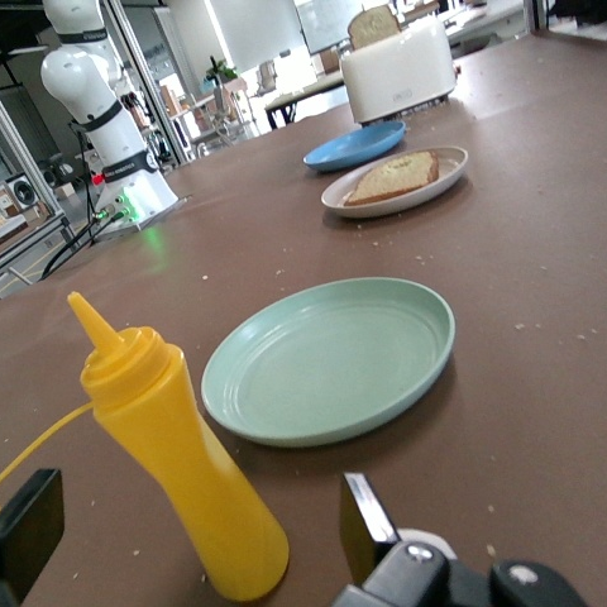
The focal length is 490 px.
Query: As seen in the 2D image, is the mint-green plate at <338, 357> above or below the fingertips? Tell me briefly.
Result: The mint-green plate at <338, 357> appears above the fingertips in the 2D image.
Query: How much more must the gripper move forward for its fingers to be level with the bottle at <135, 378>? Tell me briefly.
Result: It's 2.4 centimeters.
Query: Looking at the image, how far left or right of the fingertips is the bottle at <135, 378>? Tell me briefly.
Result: About 2.8 centimeters left, I think.
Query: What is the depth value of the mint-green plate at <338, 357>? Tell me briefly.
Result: It's 39.2 centimeters away.
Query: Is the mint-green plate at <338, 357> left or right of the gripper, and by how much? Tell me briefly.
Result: It comes to 9.3 centimeters right.
